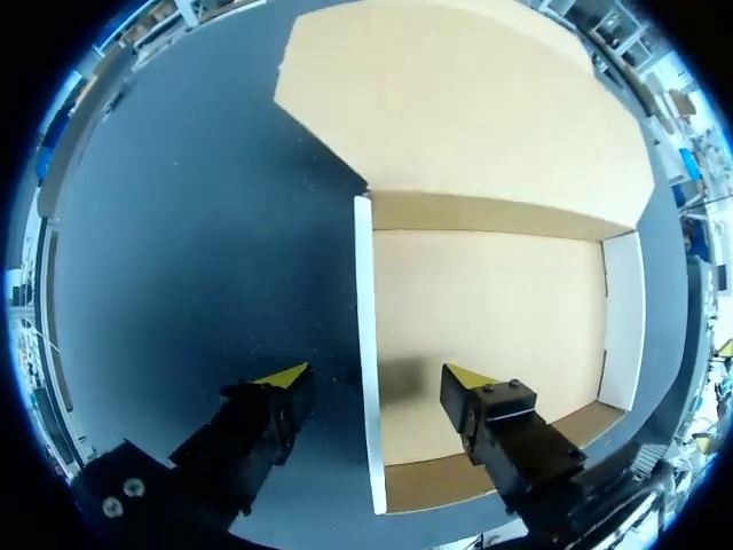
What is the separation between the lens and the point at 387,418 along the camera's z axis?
11.8 cm

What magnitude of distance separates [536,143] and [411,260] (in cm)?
9.1

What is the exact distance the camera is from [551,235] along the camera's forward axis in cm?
12.6

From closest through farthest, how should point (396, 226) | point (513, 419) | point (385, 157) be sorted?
1. point (513, 419)
2. point (385, 157)
3. point (396, 226)

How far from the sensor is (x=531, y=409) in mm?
63

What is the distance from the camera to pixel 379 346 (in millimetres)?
120

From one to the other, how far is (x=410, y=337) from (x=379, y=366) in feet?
0.071

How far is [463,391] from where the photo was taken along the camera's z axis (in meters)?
0.081

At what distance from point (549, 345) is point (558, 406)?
0.055 meters

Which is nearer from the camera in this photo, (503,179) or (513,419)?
(513,419)

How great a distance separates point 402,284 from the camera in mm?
122

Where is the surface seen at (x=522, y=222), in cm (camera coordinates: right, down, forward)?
(7.9, -3.3, 11.1)

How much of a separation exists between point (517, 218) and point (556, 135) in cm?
5.6

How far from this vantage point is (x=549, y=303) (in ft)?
0.413

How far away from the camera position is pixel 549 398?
0.123m

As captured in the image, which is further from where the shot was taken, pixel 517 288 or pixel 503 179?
pixel 517 288

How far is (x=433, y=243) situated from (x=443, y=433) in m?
0.111

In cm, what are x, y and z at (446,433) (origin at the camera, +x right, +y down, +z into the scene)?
(4.1, 9.0, 12.0)

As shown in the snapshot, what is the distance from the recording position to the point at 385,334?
0.120m

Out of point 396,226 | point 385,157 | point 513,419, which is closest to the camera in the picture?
point 513,419

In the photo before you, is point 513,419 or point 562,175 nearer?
point 513,419

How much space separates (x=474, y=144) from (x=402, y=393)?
126 mm

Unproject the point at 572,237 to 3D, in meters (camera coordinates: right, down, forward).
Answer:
(0.136, -0.032, 0.126)
